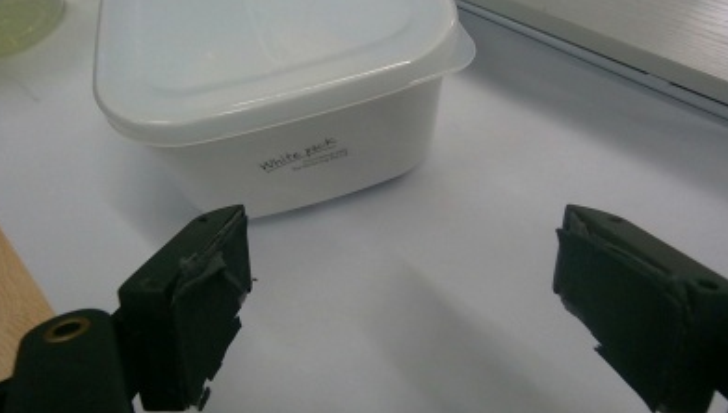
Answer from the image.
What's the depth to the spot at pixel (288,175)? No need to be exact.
About 6 inches.
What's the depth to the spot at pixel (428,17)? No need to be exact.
About 5 inches.
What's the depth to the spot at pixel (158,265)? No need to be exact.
About 3 inches.
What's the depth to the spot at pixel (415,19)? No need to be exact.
About 5 inches.
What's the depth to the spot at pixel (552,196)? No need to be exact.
About 6 inches.
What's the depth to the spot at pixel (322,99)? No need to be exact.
About 4 inches.
